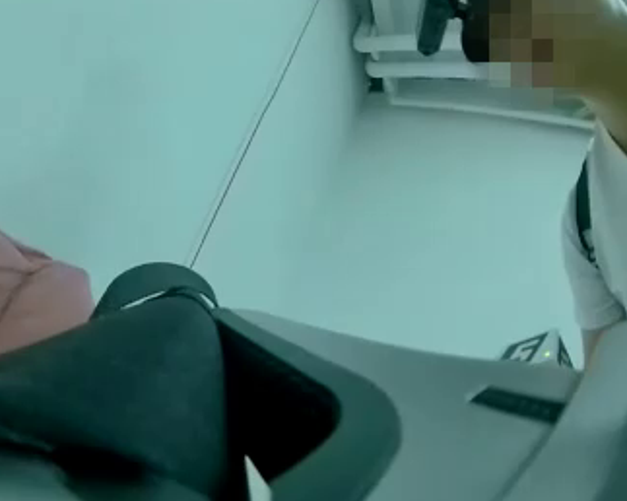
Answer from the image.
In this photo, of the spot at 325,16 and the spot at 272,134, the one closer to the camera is the spot at 272,134.
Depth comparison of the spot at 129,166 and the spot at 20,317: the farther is the spot at 129,166.
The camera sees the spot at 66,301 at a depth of 16 inches.
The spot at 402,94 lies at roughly 68 inches from the camera.
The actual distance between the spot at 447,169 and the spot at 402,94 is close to 22 inches.
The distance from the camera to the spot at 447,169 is 63 inches.
